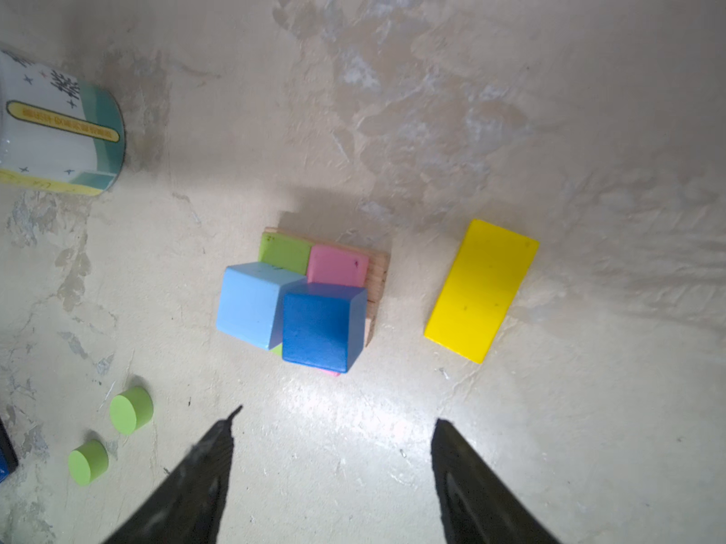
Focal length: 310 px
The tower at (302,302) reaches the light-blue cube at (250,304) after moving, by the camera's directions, 0.024 m left, 0.002 m down and 0.009 m forward.
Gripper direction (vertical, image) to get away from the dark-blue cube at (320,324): down.
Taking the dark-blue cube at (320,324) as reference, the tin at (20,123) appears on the left side in the photo.
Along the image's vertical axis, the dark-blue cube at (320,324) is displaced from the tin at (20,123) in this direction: down.
